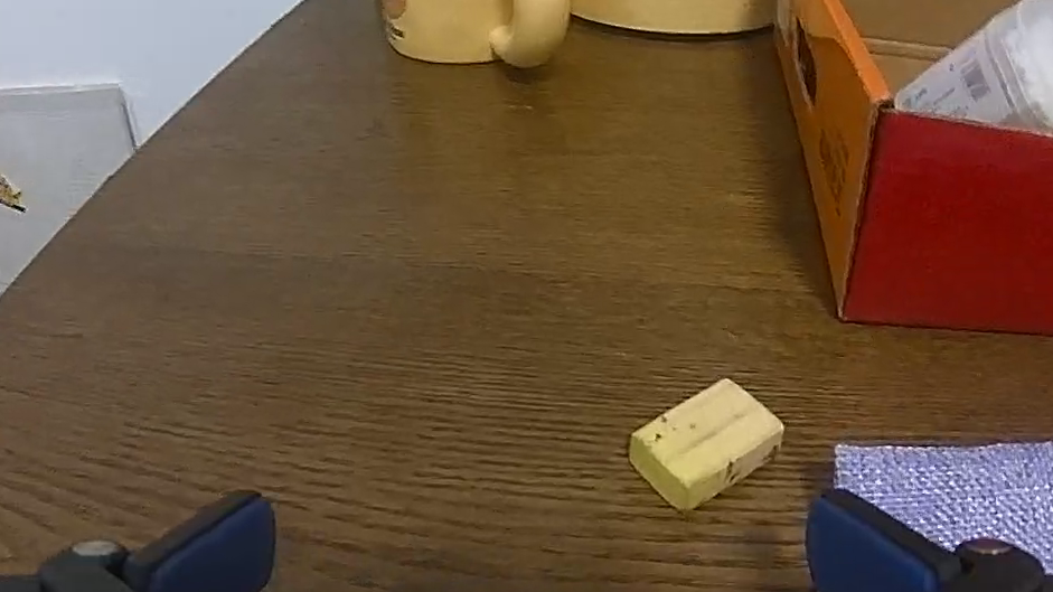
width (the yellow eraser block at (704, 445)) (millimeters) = 23
